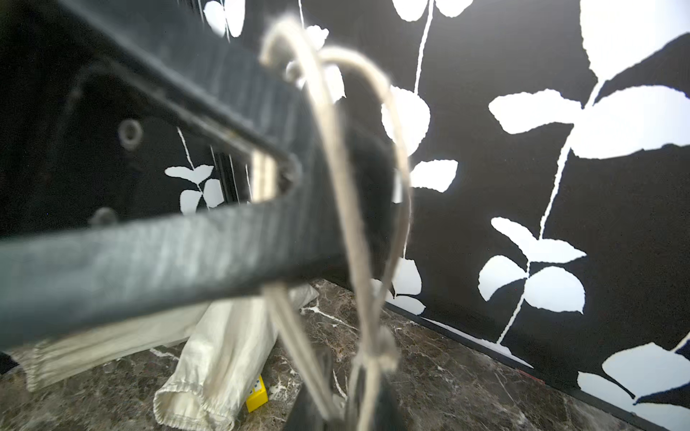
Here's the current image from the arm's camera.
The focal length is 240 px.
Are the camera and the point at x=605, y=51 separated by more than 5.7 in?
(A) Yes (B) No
A
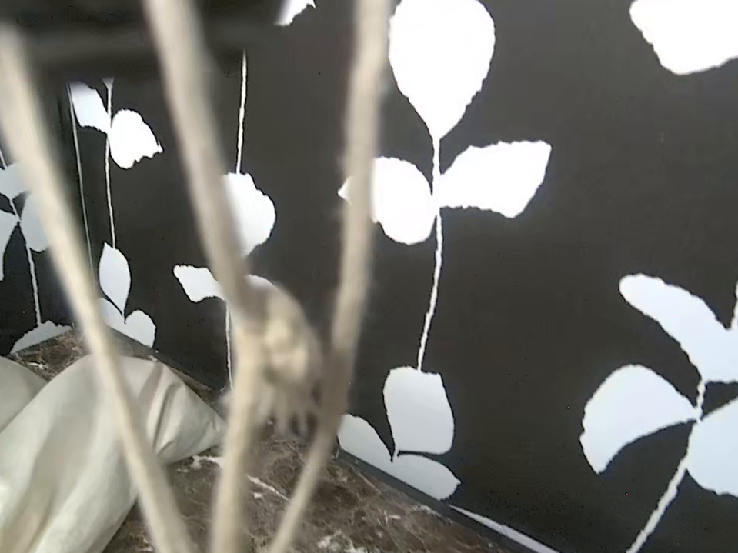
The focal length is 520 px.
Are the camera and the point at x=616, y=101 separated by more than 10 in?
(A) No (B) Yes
B
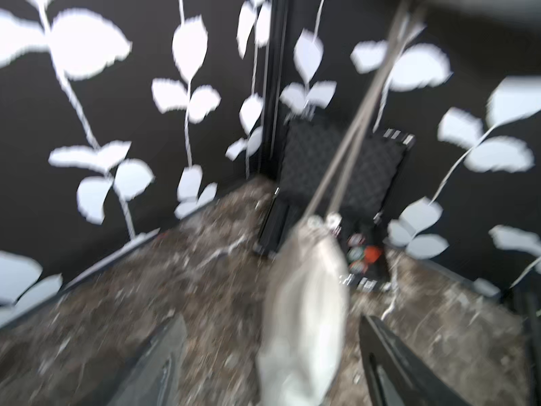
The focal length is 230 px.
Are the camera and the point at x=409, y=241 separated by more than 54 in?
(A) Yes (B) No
B
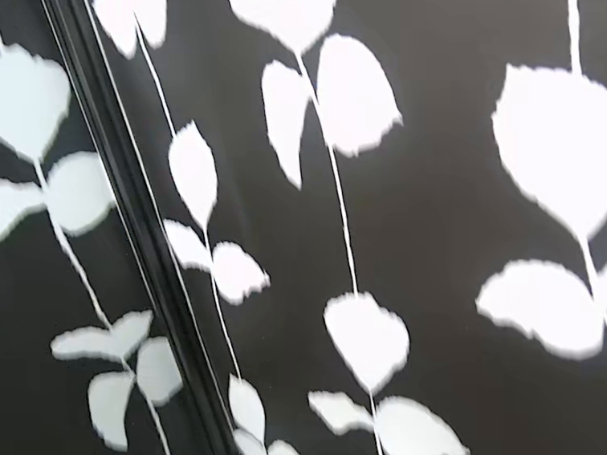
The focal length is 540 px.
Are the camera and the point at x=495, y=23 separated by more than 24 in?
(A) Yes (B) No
B
